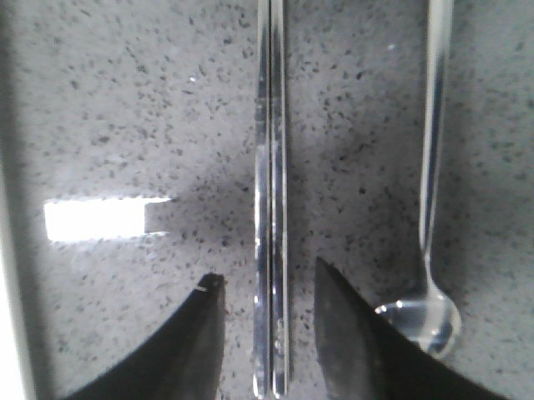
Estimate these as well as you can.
If the next step is grabbing the thin metal utensil at (425, 316), which way, right or left in the camera image, should the gripper head?
Answer:
right
Shifting my gaze from the thin metal utensil at (425, 316) to the slim shiny metal utensil handle at (279, 162) in this shot, do my eyes move right or left?
Answer:
left
Treating the picture as a map oriented with north at the top, which is further south: the thin metal utensil at (425, 316) or the slim shiny metal utensil handle at (279, 162)?
Answer:
the thin metal utensil
